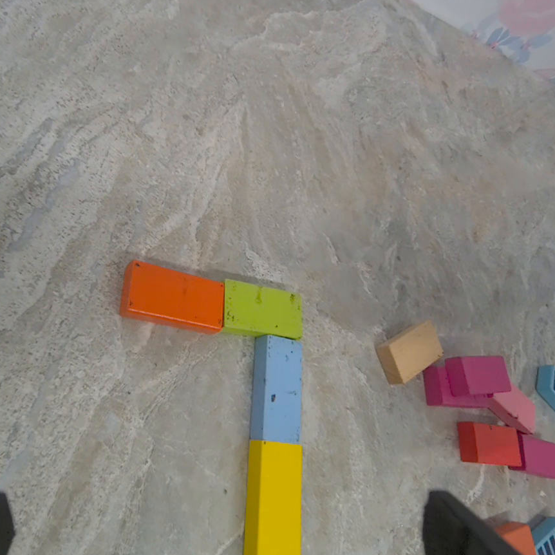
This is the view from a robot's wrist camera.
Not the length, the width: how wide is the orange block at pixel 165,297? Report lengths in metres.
0.031 metres

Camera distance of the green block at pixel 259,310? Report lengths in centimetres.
Roughly 28.2 centimetres.

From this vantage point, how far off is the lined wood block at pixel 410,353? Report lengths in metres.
Approximately 0.340 metres.

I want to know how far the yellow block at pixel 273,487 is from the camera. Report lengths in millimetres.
The yellow block at pixel 273,487 sits about 252 millimetres away.

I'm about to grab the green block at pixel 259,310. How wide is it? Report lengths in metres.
0.030 metres

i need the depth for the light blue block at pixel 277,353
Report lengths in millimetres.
The camera is 279 millimetres from the light blue block at pixel 277,353.

